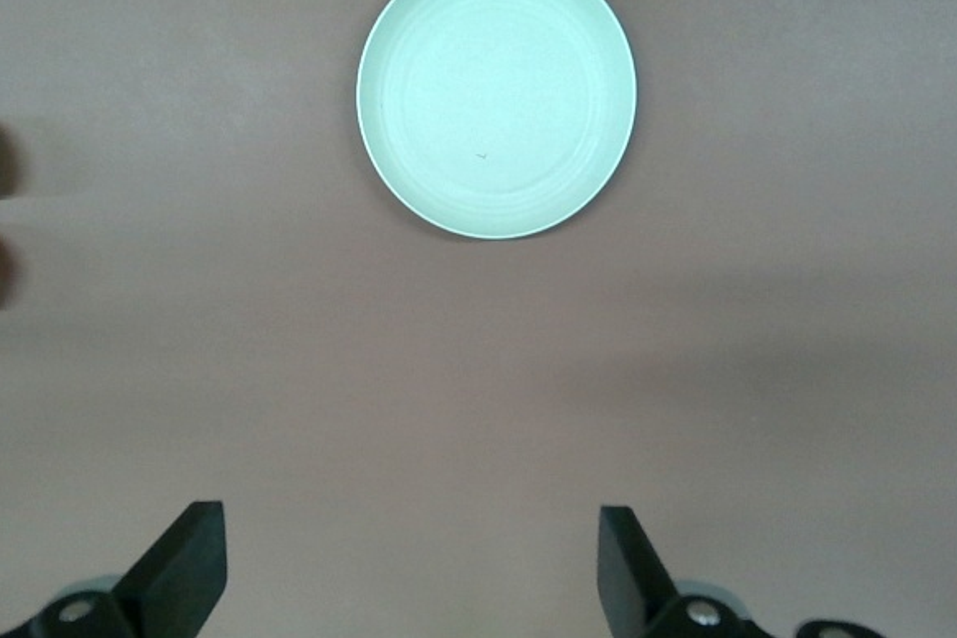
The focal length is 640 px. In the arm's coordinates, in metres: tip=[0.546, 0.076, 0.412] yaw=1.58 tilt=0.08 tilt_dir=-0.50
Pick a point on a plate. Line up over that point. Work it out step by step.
Plate: pixel (498, 68)
Spot straight below the gripper: (462, 267)
Gap right in the picture ≈ 0.032 m
Gap up in the picture ≈ 0.170 m
Picture right, in the arm's axes = (cos(yaw), sin(yaw)) = (cos(1.58), sin(1.58)) = (-0.009, 1.000)
Picture up, in the arm's axes = (-sin(yaw), cos(yaw)) = (-1.000, -0.009)
Move = gap right · picture right + gap up · picture up = 0.032 · (-0.009, 1.000) + 0.170 · (-1.000, -0.009) = (-0.170, 0.030) m
Goal = tip + move = (0.546, 0.076) + (-0.170, 0.030) = (0.376, 0.106) m
Distance to move = √((-0.170)² + 0.030²) = 0.173 m
Already lined up (within 0.02 m)? 0.173 ≥ 0.02, so no
